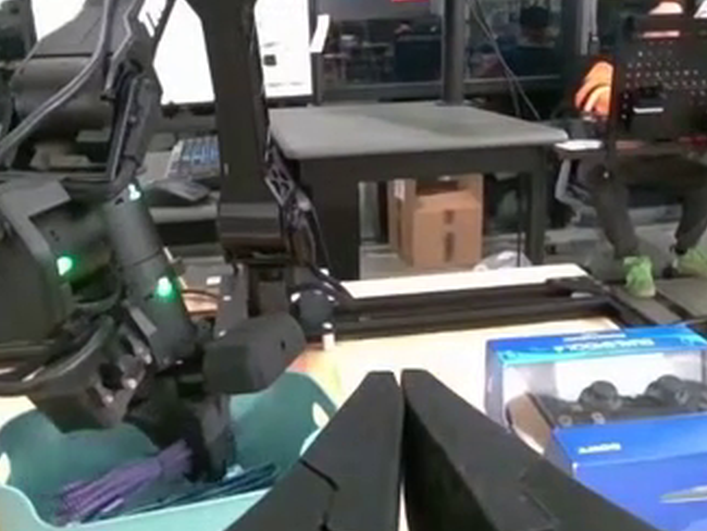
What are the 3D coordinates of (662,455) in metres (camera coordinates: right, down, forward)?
(0.178, 0.110, 0.407)

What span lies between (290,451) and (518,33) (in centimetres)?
345.9

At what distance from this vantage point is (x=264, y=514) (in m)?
0.06

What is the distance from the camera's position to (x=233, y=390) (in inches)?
16.75

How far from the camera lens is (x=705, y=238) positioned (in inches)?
143.50

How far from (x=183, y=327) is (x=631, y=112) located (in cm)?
208.1

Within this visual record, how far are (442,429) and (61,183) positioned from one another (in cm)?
32.4

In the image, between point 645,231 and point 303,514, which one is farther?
point 645,231

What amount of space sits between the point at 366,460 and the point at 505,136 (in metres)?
1.14

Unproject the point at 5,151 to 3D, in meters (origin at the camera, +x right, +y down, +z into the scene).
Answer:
(-0.175, -0.057, 0.347)

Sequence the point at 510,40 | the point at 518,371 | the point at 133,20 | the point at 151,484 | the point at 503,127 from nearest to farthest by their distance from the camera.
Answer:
the point at 133,20 < the point at 151,484 < the point at 518,371 < the point at 503,127 < the point at 510,40

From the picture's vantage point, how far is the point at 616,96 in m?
2.16

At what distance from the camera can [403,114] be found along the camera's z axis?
1426 mm

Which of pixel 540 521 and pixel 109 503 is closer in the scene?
pixel 540 521

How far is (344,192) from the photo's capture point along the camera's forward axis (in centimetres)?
108.3

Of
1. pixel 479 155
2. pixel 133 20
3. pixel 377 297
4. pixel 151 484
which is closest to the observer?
pixel 133 20

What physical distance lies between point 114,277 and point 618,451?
0.999 ft

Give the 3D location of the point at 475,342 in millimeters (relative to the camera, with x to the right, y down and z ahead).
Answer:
(123, 78, 712)

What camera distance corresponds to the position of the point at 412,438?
0.274 feet

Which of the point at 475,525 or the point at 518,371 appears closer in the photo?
the point at 475,525

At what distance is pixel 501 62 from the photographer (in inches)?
137.52

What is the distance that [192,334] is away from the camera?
1.371 ft

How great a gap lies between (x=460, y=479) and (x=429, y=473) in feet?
0.04
